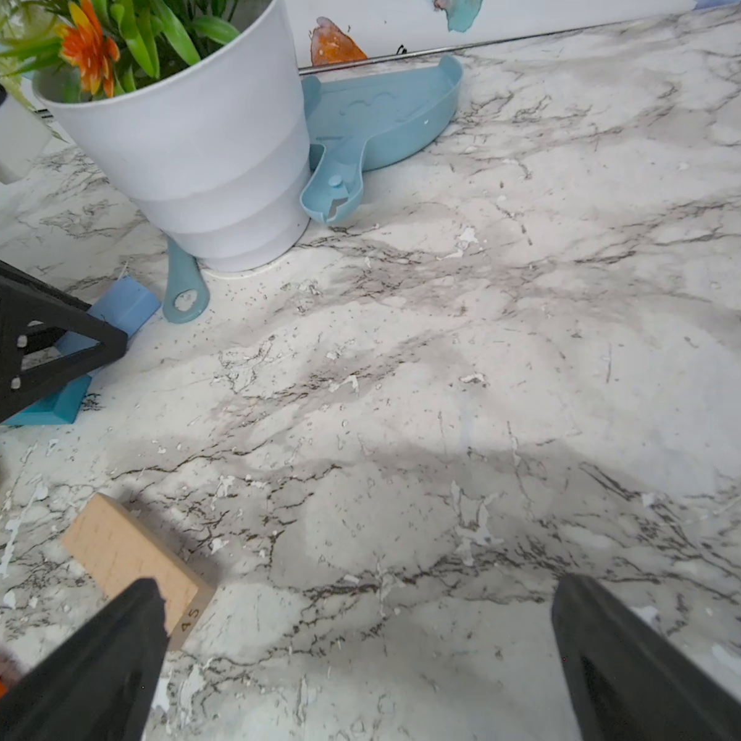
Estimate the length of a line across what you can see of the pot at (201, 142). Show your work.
Real size ~ 11.2 cm
Opposite edges: (169, 77), (231, 271)
Size in the image = sqrt((231 - 169)**2 + (271 - 77)**2) = 204 px
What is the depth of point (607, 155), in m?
0.260
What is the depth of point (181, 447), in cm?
21.9
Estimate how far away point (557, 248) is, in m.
0.232
